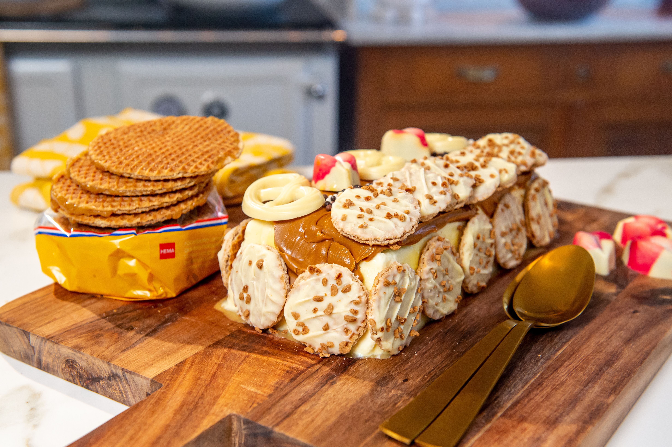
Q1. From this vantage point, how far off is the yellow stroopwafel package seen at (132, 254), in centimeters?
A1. 61.5 centimeters

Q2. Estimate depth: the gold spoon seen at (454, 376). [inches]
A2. 21.0 inches

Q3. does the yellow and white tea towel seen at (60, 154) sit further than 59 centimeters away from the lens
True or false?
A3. true

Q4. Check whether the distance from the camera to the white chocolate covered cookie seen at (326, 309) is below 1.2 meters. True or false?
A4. true

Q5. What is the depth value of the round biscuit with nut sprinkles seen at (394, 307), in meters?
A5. 0.564 meters

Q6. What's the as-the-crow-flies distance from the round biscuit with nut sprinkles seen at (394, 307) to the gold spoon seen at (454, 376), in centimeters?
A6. 5.6 centimeters

